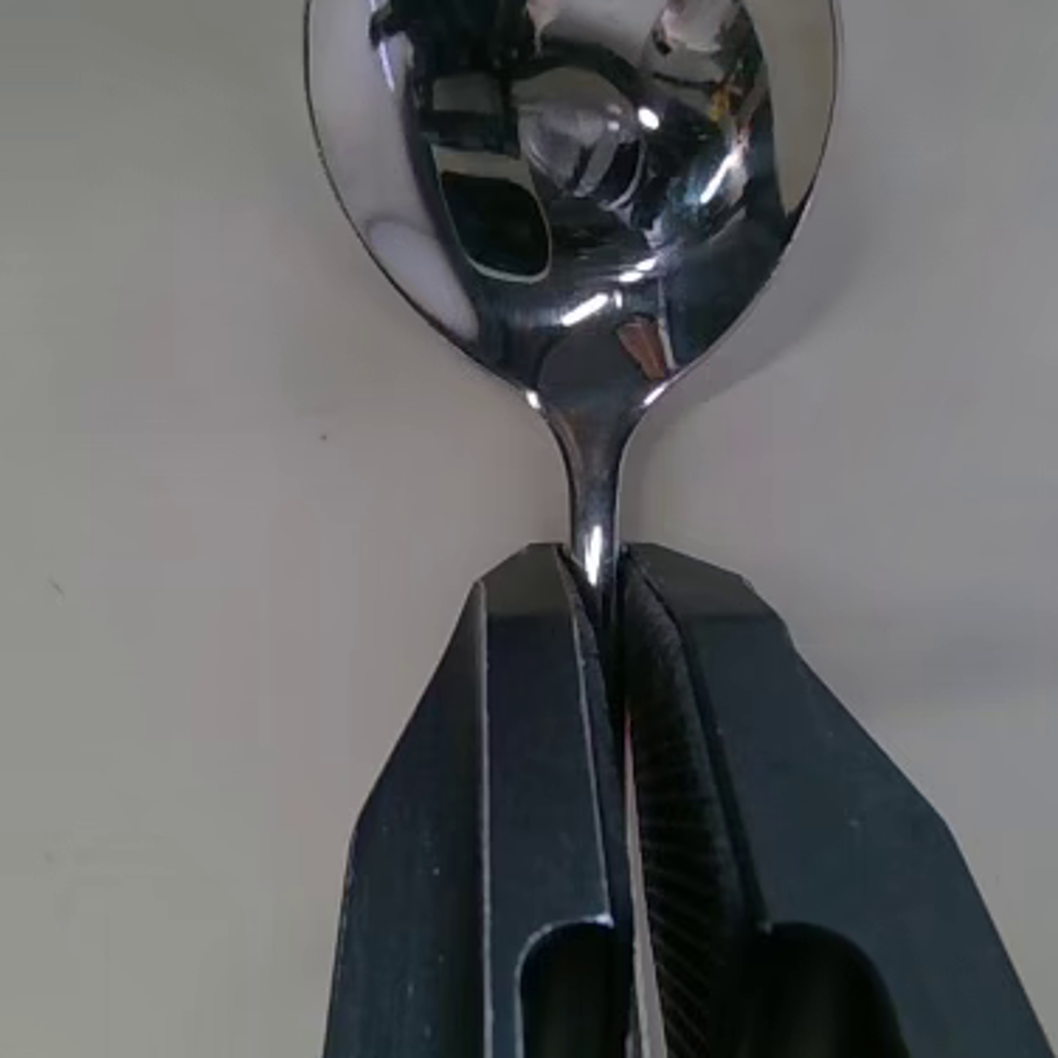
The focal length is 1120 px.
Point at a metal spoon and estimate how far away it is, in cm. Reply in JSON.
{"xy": [572, 37], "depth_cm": 9.6}
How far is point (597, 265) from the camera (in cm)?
9.8
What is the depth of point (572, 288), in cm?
9.8
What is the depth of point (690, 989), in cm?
6.7
